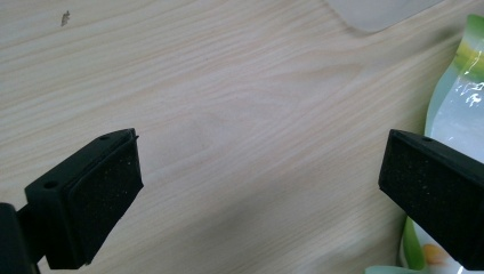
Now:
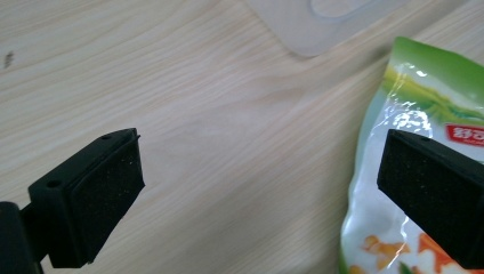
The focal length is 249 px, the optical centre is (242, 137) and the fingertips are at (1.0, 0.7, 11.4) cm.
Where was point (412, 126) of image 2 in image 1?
out of view
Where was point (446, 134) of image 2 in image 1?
out of view
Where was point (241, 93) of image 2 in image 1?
[295, 64]
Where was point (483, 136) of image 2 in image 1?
out of view
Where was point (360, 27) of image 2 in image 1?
[422, 7]
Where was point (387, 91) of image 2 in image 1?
[459, 69]
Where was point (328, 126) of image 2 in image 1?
[388, 103]
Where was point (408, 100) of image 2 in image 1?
[481, 80]
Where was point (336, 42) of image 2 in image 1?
[396, 21]
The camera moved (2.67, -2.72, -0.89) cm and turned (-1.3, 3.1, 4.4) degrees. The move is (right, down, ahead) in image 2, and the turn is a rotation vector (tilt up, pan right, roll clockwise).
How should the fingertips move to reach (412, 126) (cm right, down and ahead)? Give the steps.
Match in image 1: out of view, so can't triangulate
Estimated depth ~ 17.6 cm
Right of the camera ~ 12.2 cm
Down from the camera ~ -0.8 cm
From the fingertips = (right, down, depth) - fingertips = (12.2, -0.8, 17.6) - (1.0, 0.7, 11.4) = (11.2, -1.5, 6.2) cm
Would the fingertips close on that exact spot? no
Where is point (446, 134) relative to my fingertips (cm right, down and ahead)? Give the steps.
Match in image 1: out of view, so can't triangulate
Estimated depth ~ 17.5 cm
Right of the camera ~ 14.6 cm
Down from the camera ~ -0.2 cm
From the fingertips = (right, down, depth) - fingertips = (14.6, -0.2, 17.5) - (1.0, 0.7, 11.4) = (13.6, -0.9, 6.1) cm
Would the fingertips close on that exact spot? no
